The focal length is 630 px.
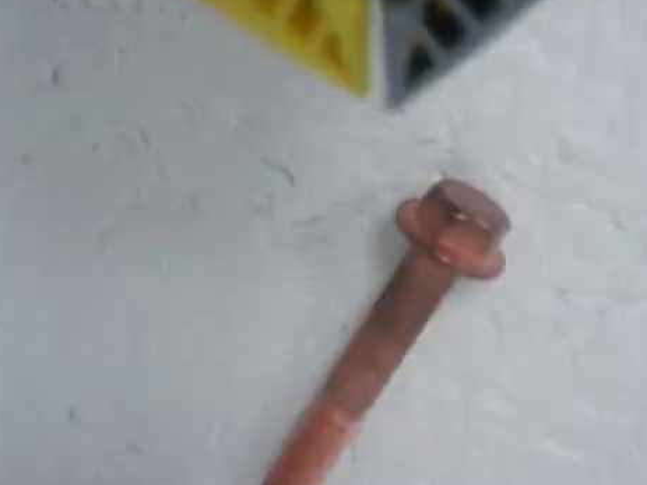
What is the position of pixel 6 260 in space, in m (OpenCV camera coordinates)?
(-0.095, 0.005, 0.197)

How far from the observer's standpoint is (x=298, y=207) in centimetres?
19.1

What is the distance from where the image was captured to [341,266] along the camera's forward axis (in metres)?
0.19

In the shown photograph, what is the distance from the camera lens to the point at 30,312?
0.20 meters

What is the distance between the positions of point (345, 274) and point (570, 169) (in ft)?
0.24

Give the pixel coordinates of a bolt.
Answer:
(386, 344)

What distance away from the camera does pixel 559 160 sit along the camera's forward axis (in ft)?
0.60

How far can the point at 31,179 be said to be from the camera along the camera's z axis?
194 millimetres

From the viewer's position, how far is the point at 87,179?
0.19 meters

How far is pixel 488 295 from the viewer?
7.36 inches

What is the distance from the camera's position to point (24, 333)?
0.20m

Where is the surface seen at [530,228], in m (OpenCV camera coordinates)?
(0.061, -0.004, 0.184)
